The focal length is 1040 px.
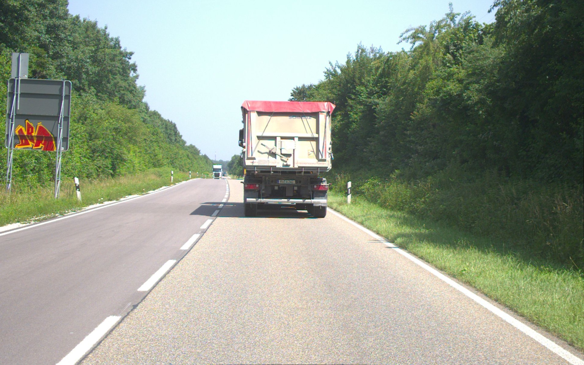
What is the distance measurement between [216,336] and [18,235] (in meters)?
12.4

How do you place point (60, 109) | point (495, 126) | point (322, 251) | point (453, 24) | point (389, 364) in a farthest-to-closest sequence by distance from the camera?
point (453, 24) → point (60, 109) → point (495, 126) → point (322, 251) → point (389, 364)

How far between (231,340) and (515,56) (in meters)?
22.1

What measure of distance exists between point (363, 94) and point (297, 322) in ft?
210

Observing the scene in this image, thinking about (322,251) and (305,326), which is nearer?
(305,326)

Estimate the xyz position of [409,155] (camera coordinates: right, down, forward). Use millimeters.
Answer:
(5833, -1144, 51054)

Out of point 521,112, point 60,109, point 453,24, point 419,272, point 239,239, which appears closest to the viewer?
point 419,272

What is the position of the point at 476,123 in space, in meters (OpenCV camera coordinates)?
(6.69, -1.97, 37.37)

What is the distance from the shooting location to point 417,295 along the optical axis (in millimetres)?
12486

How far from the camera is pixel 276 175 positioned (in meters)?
29.7

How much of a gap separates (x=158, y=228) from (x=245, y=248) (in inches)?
210

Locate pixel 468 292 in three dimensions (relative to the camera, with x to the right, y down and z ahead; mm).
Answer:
(2204, 1391, 12850)

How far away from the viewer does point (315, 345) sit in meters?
8.94

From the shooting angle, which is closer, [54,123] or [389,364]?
[389,364]

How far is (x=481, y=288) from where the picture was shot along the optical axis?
13401 millimetres

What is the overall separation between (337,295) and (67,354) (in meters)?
4.64

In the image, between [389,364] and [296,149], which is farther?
[296,149]

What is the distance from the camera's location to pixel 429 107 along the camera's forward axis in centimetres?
4699

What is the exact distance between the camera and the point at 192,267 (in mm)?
15408

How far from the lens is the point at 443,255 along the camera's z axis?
670 inches

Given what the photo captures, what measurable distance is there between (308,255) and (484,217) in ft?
25.0

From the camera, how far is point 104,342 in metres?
8.93

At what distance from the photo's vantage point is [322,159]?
2897cm
